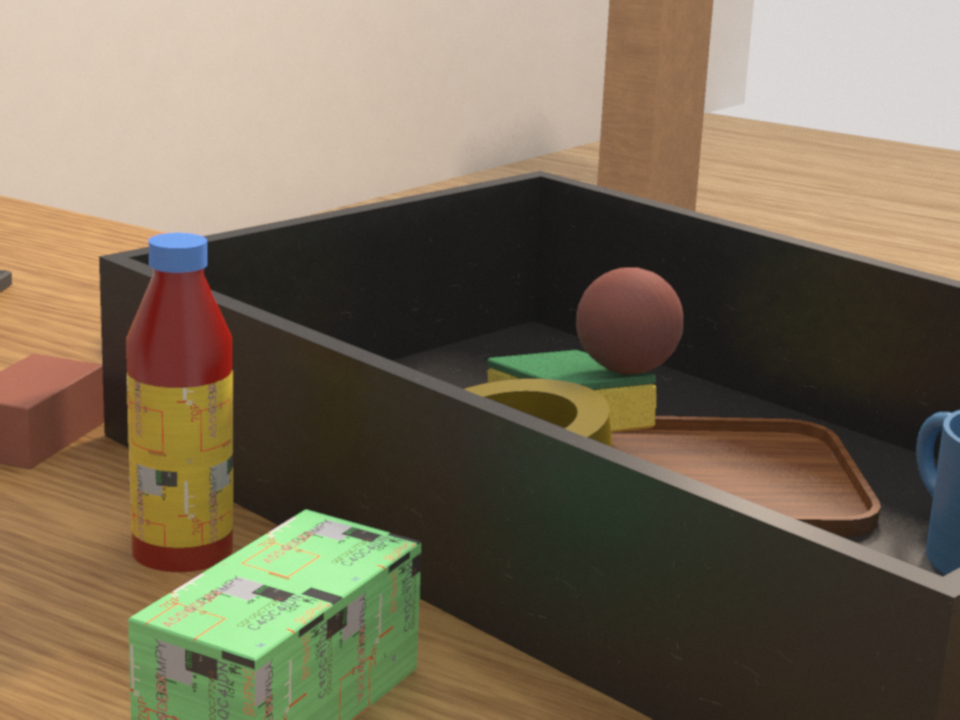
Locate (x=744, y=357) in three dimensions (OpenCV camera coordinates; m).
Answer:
(0.187, -0.002, 1.233)

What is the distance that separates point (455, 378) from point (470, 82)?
3.696 meters

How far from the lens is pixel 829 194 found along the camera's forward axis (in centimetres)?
490.0

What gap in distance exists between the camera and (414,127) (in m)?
4.707

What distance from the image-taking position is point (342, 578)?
793 millimetres

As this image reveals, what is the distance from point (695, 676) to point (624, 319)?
316 mm

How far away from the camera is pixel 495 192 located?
1.305 meters

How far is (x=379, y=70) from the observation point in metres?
4.537

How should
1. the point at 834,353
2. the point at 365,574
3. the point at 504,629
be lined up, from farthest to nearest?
1. the point at 834,353
2. the point at 504,629
3. the point at 365,574

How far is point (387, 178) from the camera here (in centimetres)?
466.7

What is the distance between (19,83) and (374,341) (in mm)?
2600

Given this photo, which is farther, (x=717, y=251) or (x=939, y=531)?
(x=717, y=251)

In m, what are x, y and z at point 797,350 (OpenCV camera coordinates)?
(0.218, -0.007, 1.199)

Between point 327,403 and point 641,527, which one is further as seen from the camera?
point 327,403

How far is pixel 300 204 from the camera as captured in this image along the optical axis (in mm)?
4417

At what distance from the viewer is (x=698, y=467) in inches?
43.29

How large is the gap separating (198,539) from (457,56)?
3.952 meters
